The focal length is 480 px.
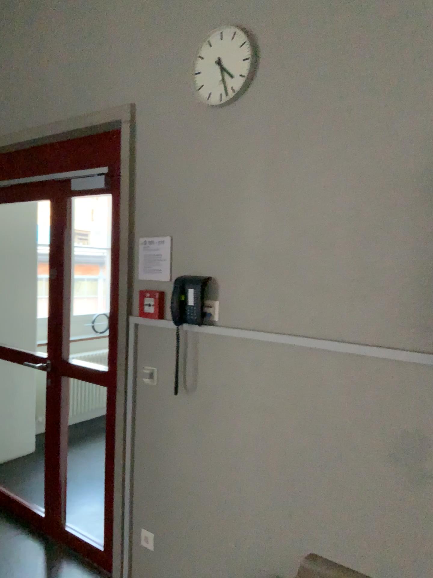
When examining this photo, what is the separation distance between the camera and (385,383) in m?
1.65

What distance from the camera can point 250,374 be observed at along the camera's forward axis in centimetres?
200

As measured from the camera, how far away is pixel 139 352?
7.84ft

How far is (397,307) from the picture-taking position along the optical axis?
1628mm

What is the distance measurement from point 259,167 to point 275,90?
299 mm

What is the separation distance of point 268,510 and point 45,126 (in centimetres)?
239

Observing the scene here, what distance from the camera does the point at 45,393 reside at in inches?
116

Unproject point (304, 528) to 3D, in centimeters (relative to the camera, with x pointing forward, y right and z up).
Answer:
(185, 34, -94)

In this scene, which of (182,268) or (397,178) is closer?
(397,178)

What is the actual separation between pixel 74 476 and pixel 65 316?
5.09ft

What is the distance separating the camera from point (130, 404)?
2443 millimetres

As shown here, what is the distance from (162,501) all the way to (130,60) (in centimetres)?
216

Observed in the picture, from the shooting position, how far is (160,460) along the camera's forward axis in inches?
91.6

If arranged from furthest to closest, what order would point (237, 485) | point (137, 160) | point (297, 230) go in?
point (137, 160) → point (237, 485) → point (297, 230)

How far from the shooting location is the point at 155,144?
2309 millimetres

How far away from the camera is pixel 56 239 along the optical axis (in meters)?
2.89

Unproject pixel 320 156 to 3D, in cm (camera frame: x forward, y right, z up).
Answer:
(179, 39, 47)

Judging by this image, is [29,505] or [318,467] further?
[29,505]

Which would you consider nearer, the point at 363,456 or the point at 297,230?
the point at 363,456

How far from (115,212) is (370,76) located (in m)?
1.35

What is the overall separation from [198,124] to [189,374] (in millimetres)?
1125

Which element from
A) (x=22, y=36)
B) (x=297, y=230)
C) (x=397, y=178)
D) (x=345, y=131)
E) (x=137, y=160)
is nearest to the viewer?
(x=397, y=178)

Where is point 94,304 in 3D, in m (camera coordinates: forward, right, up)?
(4.43, -1.11, -0.20)
